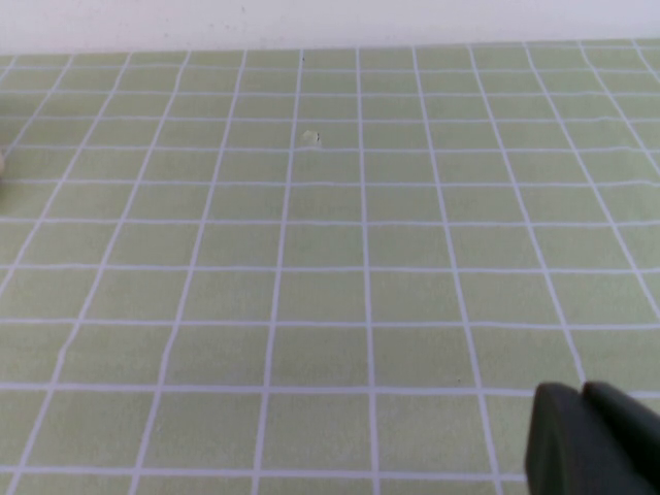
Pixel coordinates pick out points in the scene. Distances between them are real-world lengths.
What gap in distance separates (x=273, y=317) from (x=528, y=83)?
322 millimetres

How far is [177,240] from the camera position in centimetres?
36.8

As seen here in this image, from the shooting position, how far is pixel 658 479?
8.6cm

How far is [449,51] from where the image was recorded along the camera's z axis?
22.04 inches

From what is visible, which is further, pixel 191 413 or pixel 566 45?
pixel 566 45

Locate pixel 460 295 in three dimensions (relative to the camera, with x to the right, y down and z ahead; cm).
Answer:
(7.2, 1.9, 33.9)

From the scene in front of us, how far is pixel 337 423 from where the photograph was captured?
0.918 ft

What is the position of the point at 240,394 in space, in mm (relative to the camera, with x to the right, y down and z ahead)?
(-40, 62, 291)

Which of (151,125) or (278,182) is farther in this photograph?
(151,125)

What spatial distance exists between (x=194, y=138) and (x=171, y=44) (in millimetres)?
154

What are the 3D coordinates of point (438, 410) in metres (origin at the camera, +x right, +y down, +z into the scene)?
(0.050, 0.068, 0.286)

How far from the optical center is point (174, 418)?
281mm

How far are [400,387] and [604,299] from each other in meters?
0.128

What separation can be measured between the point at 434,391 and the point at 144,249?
7.23 inches

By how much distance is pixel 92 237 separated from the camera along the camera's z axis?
369 mm

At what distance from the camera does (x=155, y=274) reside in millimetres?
347

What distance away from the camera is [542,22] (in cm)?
56.0

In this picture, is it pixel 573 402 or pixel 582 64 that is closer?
pixel 573 402

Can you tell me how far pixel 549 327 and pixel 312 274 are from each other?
0.127 metres

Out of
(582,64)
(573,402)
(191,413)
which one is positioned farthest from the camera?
(582,64)

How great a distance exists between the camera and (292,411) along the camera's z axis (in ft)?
0.932

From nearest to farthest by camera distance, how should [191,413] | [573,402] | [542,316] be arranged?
[573,402] < [191,413] < [542,316]

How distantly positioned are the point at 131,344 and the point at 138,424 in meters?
0.047
